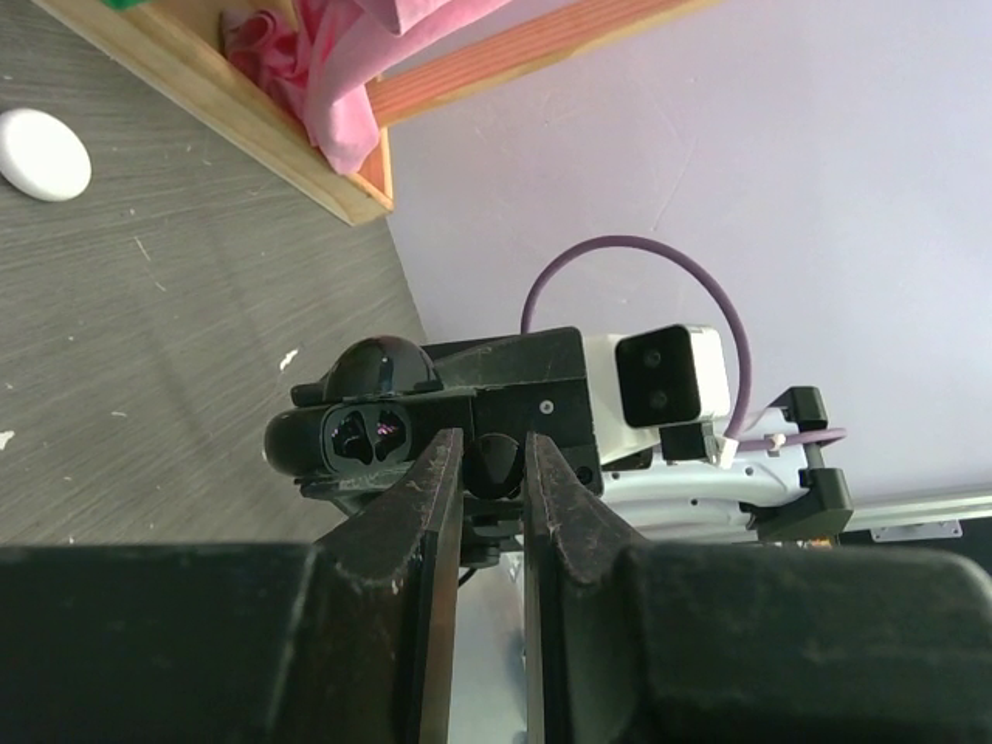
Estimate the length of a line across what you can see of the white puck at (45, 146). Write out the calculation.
Physical size ≈ 4.8 cm
Edge pixels: (45, 113), (45, 200)
Size in pixels = 200 − 113 = 87 px
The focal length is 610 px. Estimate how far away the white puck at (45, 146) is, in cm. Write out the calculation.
Depth = focal length × physical size ÷ size in pixels = 610 × 4.8 ÷ 87 = 33.7 cm
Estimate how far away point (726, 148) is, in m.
0.681
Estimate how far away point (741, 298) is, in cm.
73.6
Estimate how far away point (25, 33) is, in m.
0.353
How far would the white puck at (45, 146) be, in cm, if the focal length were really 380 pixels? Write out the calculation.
Depth = focal length × physical size ÷ size in pixels = 380 × 4.8 ÷ 87 = 21.0 cm
